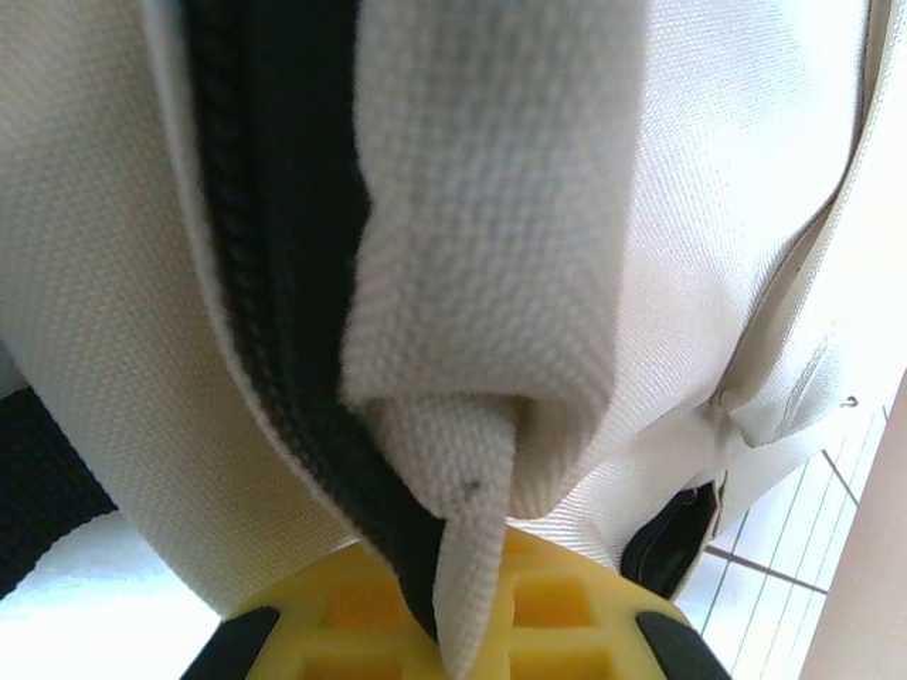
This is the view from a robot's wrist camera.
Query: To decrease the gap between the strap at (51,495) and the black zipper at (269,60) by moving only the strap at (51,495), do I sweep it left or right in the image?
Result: right
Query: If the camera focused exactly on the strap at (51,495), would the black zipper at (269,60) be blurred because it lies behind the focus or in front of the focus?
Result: in front of the focus
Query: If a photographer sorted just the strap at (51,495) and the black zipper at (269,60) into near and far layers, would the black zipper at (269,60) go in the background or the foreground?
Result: the foreground
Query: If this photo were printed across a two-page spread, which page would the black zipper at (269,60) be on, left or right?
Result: left
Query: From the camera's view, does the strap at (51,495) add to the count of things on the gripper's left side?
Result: yes
